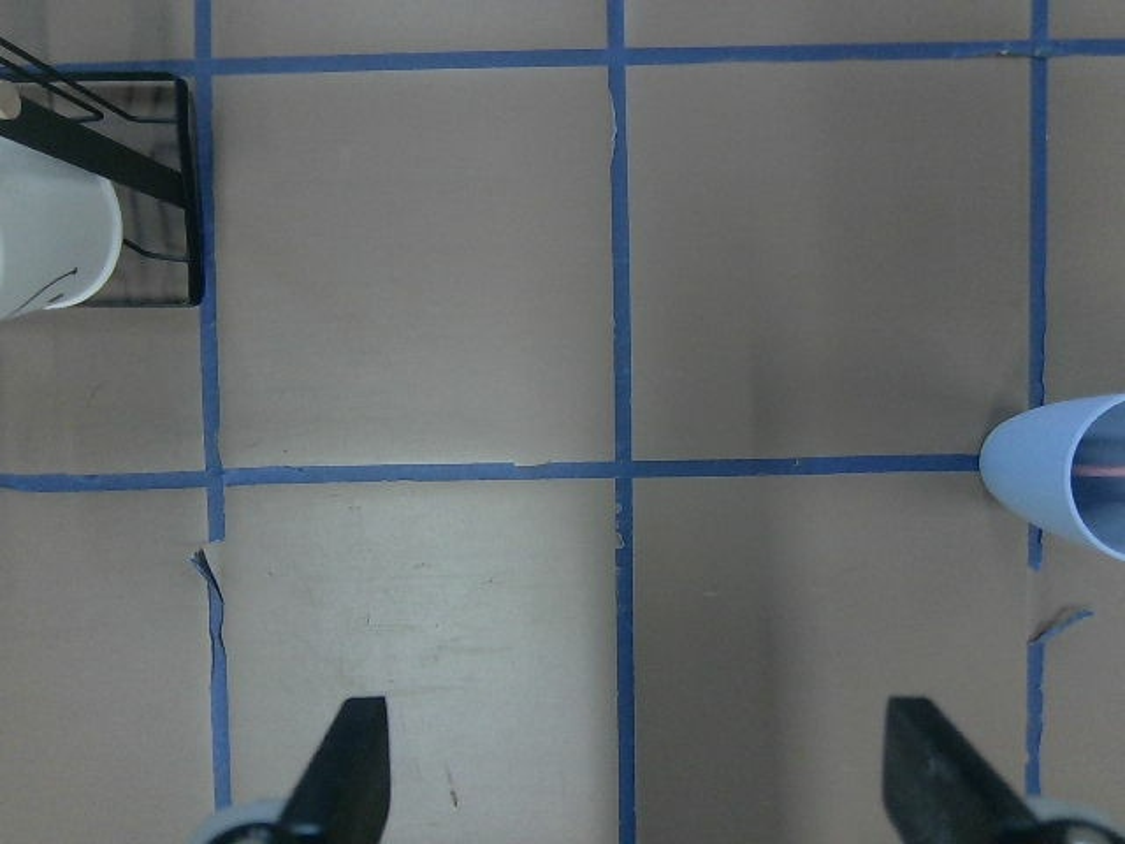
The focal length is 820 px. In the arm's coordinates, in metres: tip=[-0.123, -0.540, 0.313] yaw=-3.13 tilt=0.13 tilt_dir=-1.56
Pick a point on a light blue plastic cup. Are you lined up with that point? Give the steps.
Light blue plastic cup: at (1032, 452)
Where the gripper would land: (594, 532)
Gap right in the picture ~ 0.219 m
Gap up in the picture ~ 0.042 m
Picture right, in the arm's axes = (cos(yaw), sin(yaw)) = (cos(-3.13), sin(-3.13)) = (-1.000, -0.012)
Picture up, in the arm's axes = (-sin(yaw), cos(yaw)) = (0.012, -1.000)
Move = gap right * picture right + gap up * picture up = 0.219 * (-1.000, -0.012) + 0.042 * (0.012, -1.000) = (-0.218, -0.045) m
New position = tip + move = (-0.123, -0.540) + (-0.218, -0.045) = (-0.341, -0.585) m
Distance to move = sqrt((-0.218)**2 + (-0.045)**2) = 0.223 m
Lined up (within 0.02 m)? 0.223 >= 0.02, so no
